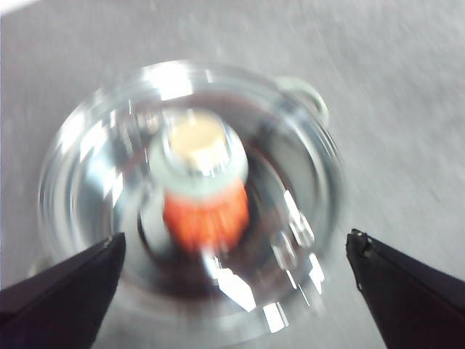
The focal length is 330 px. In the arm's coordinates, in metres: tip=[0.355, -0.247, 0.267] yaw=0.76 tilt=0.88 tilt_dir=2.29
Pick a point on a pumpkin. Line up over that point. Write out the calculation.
Pumpkin: at (206, 215)
Where the gripper would land: (229, 297)
Offset right in the picture: about -0.019 m
Offset up in the picture: about 0.061 m
Picture right, in the arm's axes = (cos(yaw), sin(yaw)) = (cos(0.76), sin(0.76)) = (0.725, 0.689)
Picture up, in the arm's axes = (-sin(yaw), cos(yaw)) = (-0.689, 0.725)
Move = offset right * picture right + offset up * picture up = -0.019 * (0.725, 0.689) + 0.061 * (-0.689, 0.725) = (-0.056, 0.031) m
Target = tip + move = (0.355, -0.247) + (-0.056, 0.031) = (0.299, -0.216) m
Distance to move = sqrt((-0.056)^2 + 0.031^2) = 0.064 m
Lined up already (within 0.02 m)? 0.064 >= 0.02, so no
